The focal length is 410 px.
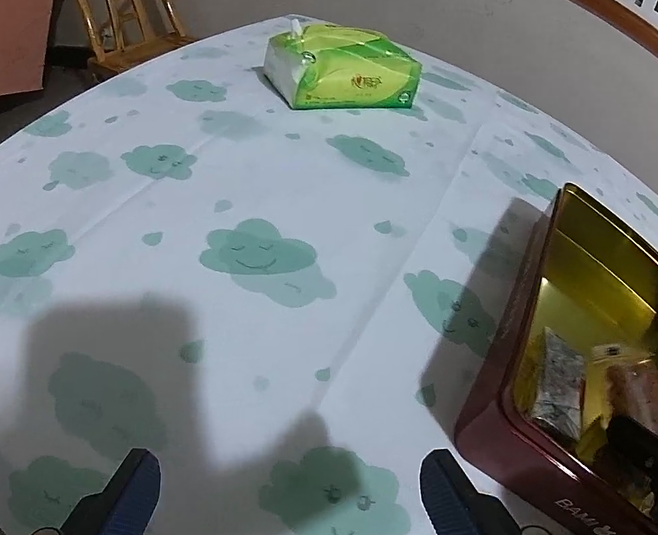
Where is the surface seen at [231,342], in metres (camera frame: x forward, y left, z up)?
(0.198, 0.049, -0.037)

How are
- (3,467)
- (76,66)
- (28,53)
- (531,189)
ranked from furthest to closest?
1. (76,66)
2. (28,53)
3. (531,189)
4. (3,467)

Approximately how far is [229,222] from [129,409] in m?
0.131

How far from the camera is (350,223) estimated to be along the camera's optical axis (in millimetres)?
272

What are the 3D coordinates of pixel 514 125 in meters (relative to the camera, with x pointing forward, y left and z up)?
(0.462, -0.234, 0.187)

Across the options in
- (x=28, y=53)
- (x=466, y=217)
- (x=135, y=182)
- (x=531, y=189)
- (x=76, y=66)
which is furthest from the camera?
(x=76, y=66)

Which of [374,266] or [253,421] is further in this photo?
[374,266]

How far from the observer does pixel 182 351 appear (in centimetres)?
19.0

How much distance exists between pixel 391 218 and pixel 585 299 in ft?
0.550

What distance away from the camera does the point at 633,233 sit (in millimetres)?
274

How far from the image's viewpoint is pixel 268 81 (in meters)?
0.405

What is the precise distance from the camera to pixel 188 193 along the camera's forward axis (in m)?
0.267

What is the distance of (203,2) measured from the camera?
51.52 inches

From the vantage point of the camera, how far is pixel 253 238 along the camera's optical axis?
247 millimetres

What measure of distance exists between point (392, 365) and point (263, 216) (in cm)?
12.5

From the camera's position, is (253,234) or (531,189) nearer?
(253,234)

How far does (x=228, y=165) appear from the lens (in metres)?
0.293

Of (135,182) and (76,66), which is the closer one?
(135,182)

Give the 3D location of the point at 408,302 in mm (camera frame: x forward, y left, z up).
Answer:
(236, -46, -19)

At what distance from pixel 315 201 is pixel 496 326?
0.474 ft

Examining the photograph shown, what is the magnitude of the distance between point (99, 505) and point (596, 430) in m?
0.235

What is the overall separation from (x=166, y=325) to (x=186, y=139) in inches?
7.11

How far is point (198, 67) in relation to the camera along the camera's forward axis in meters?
0.416
